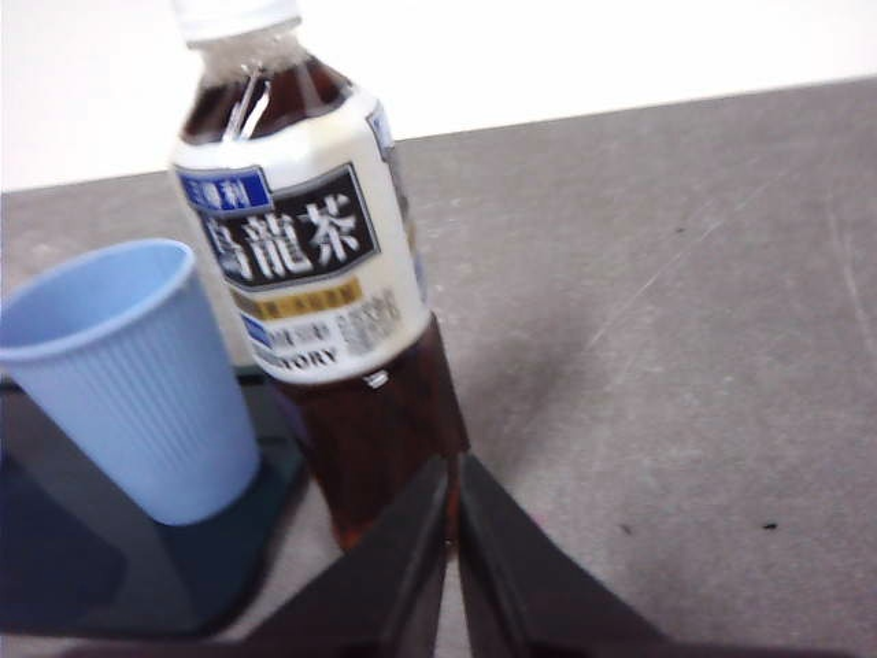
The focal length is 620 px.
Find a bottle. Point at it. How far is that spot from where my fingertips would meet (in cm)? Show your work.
Where the fingertips would meet: at (454, 475), depth ≈ 12.3 cm
Bottle: at (288, 172), depth ≈ 16.0 cm
Ahead = object depth - fingertip depth = 16.0 - 12.3 = 3.7 cm
Right of the fingertips ≈ -4.3 cm
Down from the fingertips ≈ -7.0 cm
Total distance = √(ahead² + right² + down²) = √(3.7² + (-4.3)² + (-7.0)²) = 9.0 cm
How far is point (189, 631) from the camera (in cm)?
23.1
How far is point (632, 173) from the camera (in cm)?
50.8
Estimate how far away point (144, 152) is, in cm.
74.1
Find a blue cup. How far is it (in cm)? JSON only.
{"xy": [111, 339], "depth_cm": 21.8}
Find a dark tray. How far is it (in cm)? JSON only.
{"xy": [89, 568], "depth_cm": 26.3}
